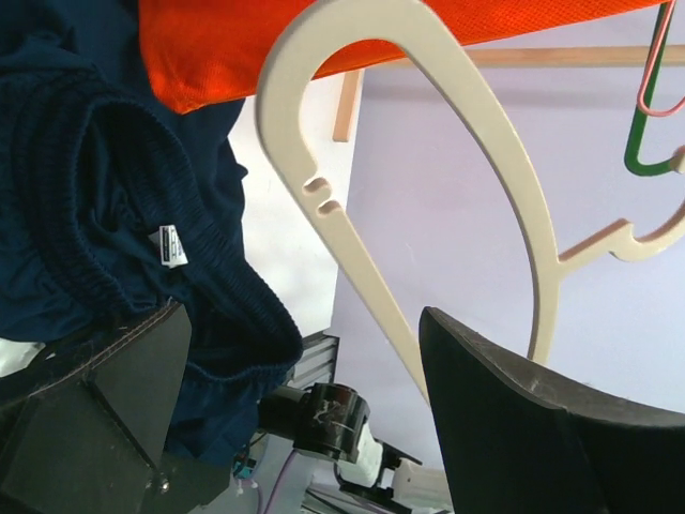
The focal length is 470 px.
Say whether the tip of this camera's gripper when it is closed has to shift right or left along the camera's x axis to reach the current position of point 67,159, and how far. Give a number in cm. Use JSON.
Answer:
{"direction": "left", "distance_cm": 12.0}

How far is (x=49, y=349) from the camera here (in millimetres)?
273

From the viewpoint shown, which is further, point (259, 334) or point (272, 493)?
point (272, 493)

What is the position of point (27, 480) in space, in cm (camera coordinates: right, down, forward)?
(-4.7, 3.3, 6.6)

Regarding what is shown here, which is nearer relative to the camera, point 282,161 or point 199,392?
point 282,161

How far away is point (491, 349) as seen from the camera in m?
0.103

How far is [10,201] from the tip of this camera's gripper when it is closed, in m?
0.190

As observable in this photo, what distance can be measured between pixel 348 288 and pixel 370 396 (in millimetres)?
205

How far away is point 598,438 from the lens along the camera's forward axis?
0.175 feet

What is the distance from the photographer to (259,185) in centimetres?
52.3

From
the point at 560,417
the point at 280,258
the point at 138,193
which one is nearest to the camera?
the point at 560,417

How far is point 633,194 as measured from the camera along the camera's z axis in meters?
0.742

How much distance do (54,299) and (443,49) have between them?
9.82 inches

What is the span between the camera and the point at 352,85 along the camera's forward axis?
733 mm

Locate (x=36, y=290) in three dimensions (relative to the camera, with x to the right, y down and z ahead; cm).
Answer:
(-17.6, 1.9, 25.6)

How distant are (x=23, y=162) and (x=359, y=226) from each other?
674 mm

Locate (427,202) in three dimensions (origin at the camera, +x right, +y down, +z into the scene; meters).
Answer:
(0.149, -0.096, 0.836)

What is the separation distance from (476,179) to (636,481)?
31.60 inches

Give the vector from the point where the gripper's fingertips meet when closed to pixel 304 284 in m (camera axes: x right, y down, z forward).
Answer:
(-0.045, 0.023, 0.547)

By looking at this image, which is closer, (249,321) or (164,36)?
(164,36)

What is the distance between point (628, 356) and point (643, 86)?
453 mm

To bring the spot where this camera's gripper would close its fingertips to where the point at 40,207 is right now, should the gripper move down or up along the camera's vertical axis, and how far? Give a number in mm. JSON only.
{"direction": "up", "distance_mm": 44}

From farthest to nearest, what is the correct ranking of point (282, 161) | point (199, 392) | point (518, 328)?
point (518, 328) > point (199, 392) > point (282, 161)

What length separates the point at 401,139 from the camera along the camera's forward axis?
0.856 metres

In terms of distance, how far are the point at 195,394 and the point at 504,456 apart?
33.0cm

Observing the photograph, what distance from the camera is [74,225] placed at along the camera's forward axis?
225mm

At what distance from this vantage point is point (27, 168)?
8.85 inches
